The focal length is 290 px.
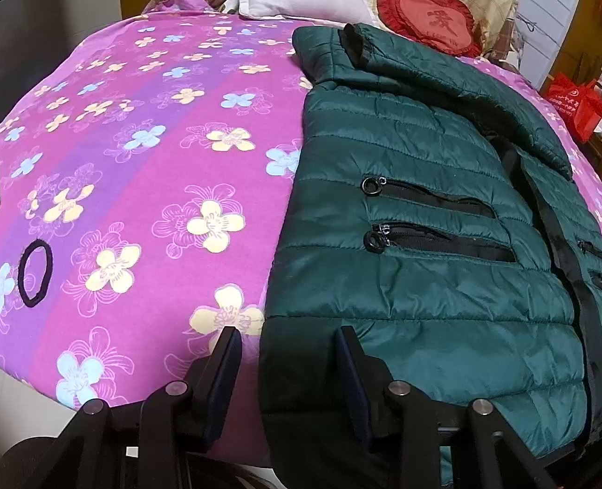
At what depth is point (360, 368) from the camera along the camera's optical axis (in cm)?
8.6

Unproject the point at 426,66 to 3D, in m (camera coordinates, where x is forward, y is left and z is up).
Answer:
(0.257, -0.144, 0.204)

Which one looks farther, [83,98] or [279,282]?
[83,98]

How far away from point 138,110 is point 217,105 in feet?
0.310

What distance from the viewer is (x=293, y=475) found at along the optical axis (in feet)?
0.293

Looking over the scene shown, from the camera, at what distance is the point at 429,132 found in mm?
236

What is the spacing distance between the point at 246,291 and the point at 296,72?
32.6 cm

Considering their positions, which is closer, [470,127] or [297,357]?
[297,357]

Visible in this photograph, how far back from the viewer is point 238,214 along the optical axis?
0.192m

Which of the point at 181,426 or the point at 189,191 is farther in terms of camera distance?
the point at 189,191

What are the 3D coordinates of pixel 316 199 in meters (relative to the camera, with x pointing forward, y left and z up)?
(0.171, -0.009, 0.027)

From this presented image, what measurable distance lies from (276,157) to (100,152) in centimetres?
17.2

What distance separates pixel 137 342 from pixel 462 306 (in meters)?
0.178

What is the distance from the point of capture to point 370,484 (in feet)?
0.266

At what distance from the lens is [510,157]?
0.823ft

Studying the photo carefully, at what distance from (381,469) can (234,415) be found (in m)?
0.076

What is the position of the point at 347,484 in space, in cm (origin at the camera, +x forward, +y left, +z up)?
(8.2, -2.0, -9.4)

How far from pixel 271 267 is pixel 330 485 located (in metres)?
0.117

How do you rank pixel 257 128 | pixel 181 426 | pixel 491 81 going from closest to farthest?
1. pixel 181 426
2. pixel 257 128
3. pixel 491 81

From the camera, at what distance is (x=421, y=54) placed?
0.302 metres

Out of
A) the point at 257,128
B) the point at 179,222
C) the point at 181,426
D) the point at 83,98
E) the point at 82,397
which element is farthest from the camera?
the point at 83,98

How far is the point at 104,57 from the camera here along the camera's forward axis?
37.2 cm

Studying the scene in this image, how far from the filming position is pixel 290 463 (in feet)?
0.302
